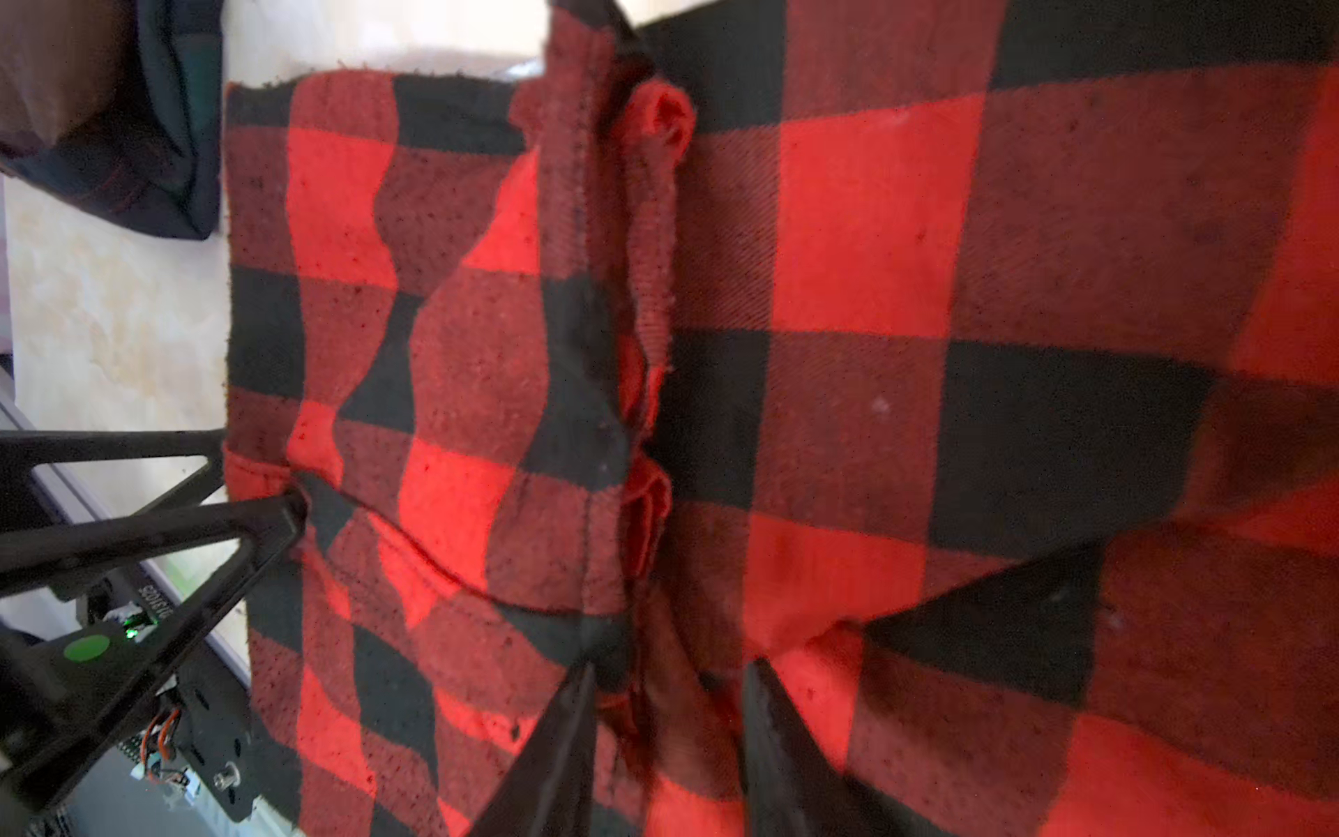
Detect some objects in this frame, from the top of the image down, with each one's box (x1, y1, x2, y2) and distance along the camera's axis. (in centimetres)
1. dark plaid cloth: [226, 0, 1339, 837], 8.6 cm
2. dark plaid cloth: [0, 0, 222, 240], 18.9 cm

